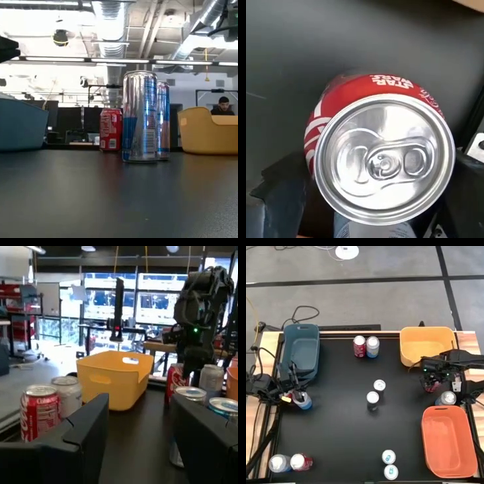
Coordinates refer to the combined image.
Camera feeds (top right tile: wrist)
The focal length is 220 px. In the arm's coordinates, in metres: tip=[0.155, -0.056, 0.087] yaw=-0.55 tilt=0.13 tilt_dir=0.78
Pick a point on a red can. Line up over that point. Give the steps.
Red can: at (382, 143)
Where the gripper would land: (369, 156)
Gap right in the image: about 0.001 m
Gap up in the image: about 0.016 m
Image right, in the arm's axes = (cos(yaw), sin(yaw)) = (cos(-0.55), sin(-0.55)) = (0.853, -0.523)
Image up, in the arm's axes = (-sin(yaw), cos(yaw)) = (0.523, 0.853)
Move = gap right * image right + gap up * image up = 0.001 * (0.853, -0.523) + 0.016 * (0.523, 0.853) = (0.009, 0.013) m
New position = tip + move = (0.155, -0.056) + (0.009, 0.013) = (0.164, -0.043) m
Length of the move = sqrt(0.009^2 + 0.013^2) = 0.016 m
Lined up to begin with (within 0.02 m)? 0.016 < 0.02, so yes
